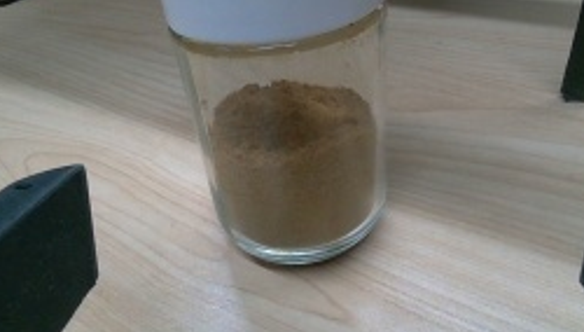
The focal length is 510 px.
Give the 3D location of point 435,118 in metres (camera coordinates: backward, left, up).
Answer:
(-0.230, -0.065, 0.022)

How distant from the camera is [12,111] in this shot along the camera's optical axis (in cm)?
26.4

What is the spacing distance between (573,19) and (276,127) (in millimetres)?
251

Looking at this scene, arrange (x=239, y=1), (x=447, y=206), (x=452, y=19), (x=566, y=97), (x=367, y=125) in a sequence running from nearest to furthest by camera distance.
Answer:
(x=239, y=1) → (x=367, y=125) → (x=447, y=206) → (x=566, y=97) → (x=452, y=19)

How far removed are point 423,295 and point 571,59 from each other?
0.468 ft

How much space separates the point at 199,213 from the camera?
7.61 inches

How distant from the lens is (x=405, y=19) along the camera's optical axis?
0.315 m

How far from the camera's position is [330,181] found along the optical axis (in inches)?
5.88

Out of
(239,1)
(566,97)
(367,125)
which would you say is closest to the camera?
(239,1)

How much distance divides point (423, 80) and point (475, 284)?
0.417 ft

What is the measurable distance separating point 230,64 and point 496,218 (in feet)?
0.365

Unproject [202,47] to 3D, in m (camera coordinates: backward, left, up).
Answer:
(-0.127, 0.023, 0.030)

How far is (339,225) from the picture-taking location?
0.526 ft

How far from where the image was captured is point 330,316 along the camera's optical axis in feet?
0.503

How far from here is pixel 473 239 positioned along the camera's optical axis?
0.566ft

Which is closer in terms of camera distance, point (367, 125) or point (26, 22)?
point (367, 125)

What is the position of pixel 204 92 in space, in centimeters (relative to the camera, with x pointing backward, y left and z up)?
(-13.7, 2.4, 2.0)

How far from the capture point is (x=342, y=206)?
0.156 m

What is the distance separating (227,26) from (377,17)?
0.040m

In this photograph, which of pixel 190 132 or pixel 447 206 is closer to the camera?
pixel 447 206

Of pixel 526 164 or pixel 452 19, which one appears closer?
pixel 526 164

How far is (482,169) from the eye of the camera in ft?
0.659

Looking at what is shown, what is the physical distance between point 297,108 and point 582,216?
0.114m
